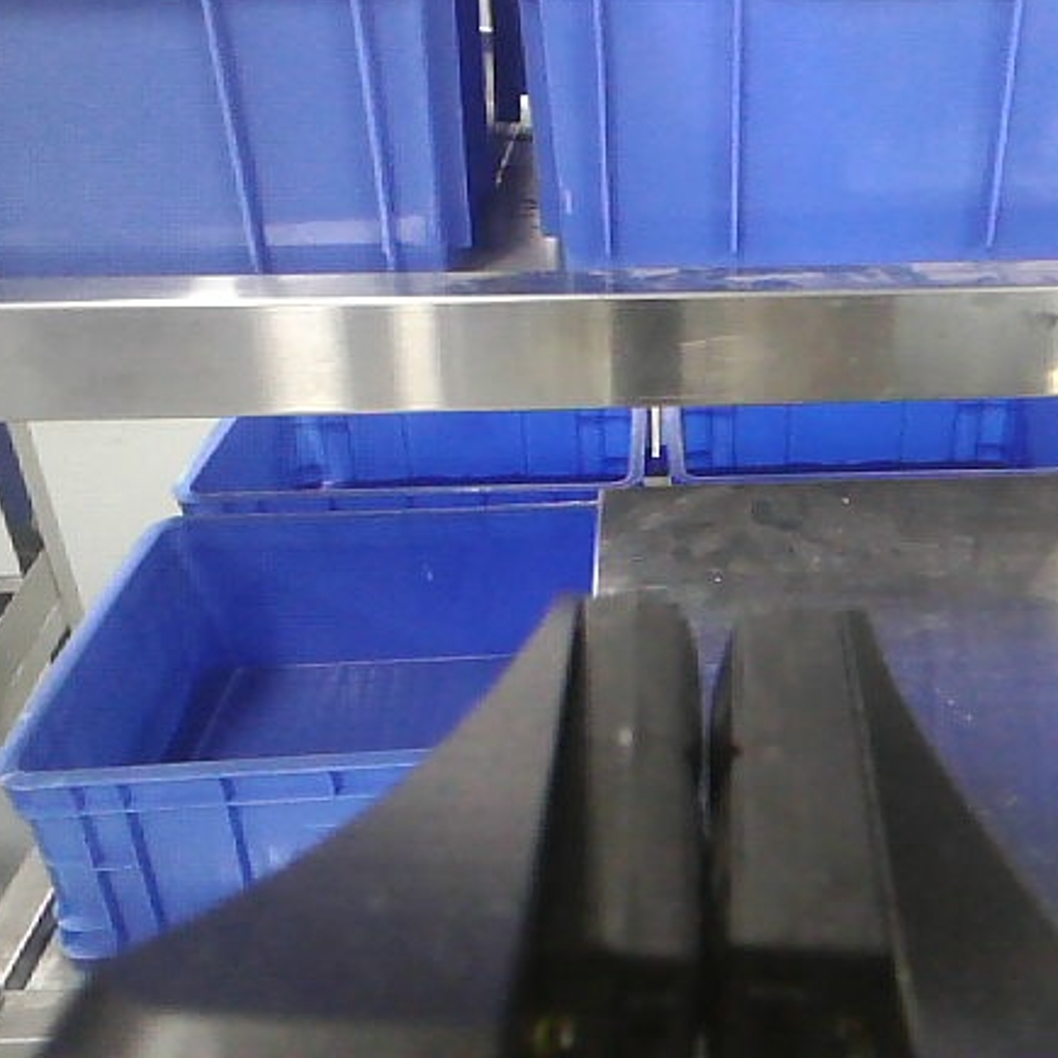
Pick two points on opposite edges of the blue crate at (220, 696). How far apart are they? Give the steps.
Actual size ~ 42.1 cm
Edges: (34, 829), (482, 511)
Size in pixels = sqrt((482 - 34)**2 + (829 - 511)**2) = 549 px
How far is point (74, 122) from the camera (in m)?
0.569
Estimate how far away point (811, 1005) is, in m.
0.071
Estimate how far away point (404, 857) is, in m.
0.073
